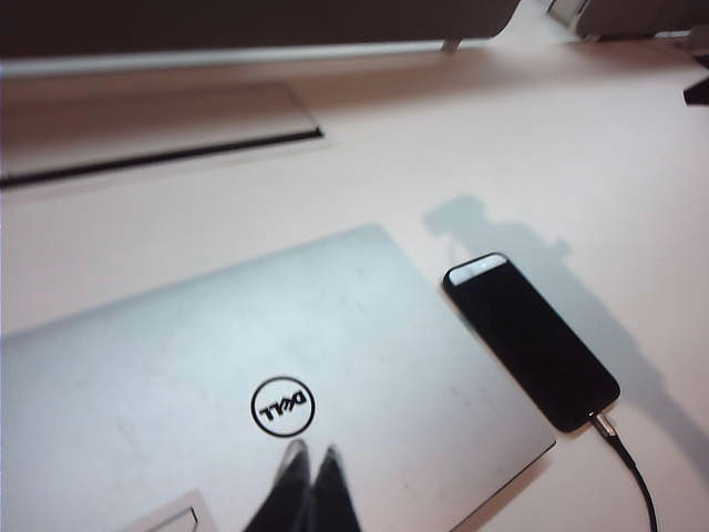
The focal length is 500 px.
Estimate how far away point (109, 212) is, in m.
0.40
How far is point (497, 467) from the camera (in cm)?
33.3
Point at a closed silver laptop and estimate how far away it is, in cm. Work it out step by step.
Pixel: (222, 378)
Edge pixels: (8, 379), (511, 379)
Span in pixels = 511 - 8 = 503 px
Actual span ≈ 32.7 cm
Depth = focal length * actual span / span in pixels = 500 * 32.7 / 503 = 32.5 cm
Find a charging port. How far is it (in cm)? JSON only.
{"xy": [593, 417], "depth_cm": 39.7}
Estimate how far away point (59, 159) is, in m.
0.42
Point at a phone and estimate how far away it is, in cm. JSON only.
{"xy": [532, 343], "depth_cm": 41.6}
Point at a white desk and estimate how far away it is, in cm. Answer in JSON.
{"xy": [499, 145], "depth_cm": 63.9}
